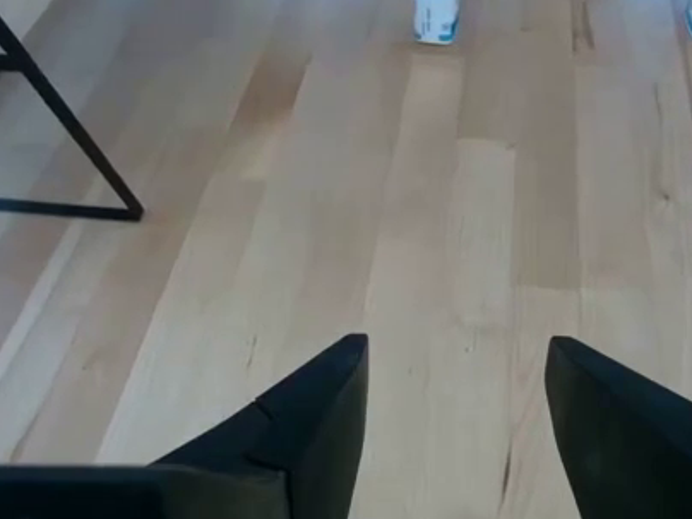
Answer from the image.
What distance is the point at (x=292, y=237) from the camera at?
0.409 m or so.
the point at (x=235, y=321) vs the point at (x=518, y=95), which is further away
Probably the point at (x=518, y=95).
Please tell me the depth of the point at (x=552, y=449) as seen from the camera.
I'd estimate 0.304 m.
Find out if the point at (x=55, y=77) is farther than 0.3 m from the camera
Yep
